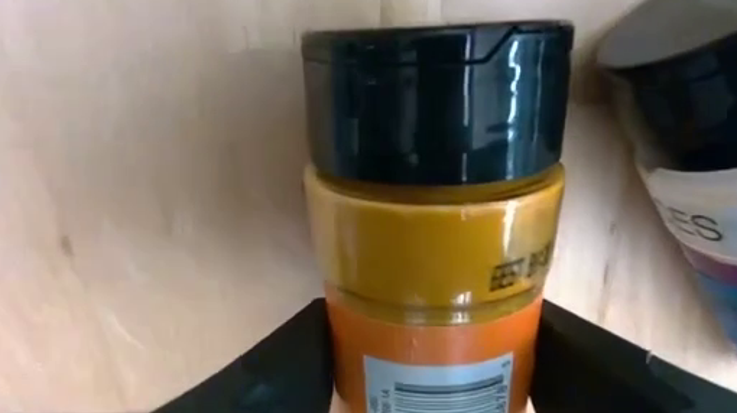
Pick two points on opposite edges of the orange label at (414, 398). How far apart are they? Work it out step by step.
Actual span ≈ 3.5 cm
Opposite edges: (341, 398), (526, 399)
Span in pixels = √((526 − 341)² + (399 − 398)²) = 185 px
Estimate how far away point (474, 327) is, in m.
0.08
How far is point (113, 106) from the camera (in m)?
0.10
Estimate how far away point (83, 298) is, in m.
0.12
